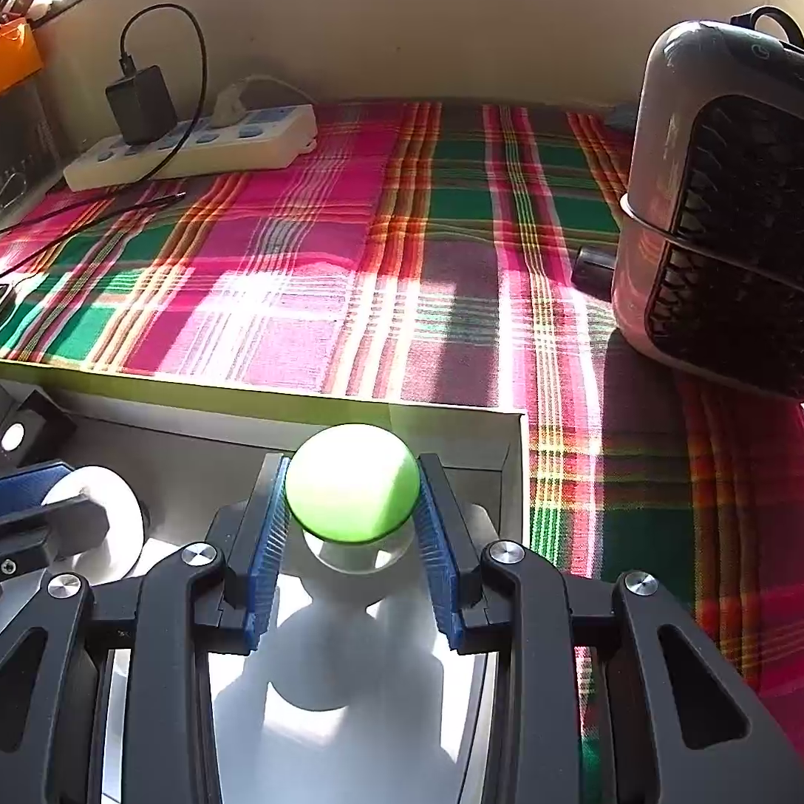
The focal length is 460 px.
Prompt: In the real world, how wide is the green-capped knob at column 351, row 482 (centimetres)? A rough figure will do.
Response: About 3 cm.

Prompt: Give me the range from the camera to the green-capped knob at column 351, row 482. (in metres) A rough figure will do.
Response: About 0.11 m.

